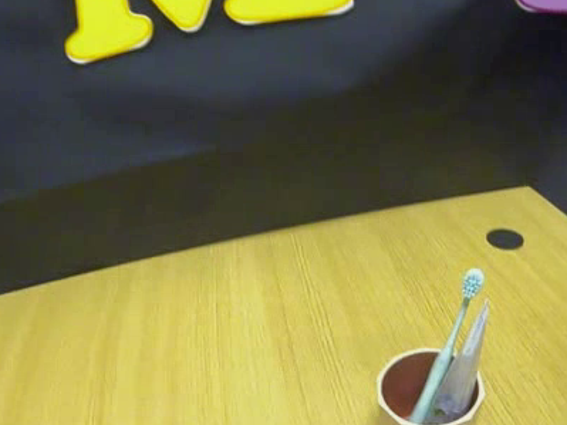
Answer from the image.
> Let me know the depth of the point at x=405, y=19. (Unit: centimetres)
About 48.8cm.
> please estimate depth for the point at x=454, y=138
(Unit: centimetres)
About 58.8cm.
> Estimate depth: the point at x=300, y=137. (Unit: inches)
About 22.3in.
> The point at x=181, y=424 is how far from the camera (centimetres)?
About 38.8cm.
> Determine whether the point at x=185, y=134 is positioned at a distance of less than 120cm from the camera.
Yes.
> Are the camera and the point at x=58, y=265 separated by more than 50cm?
Yes.
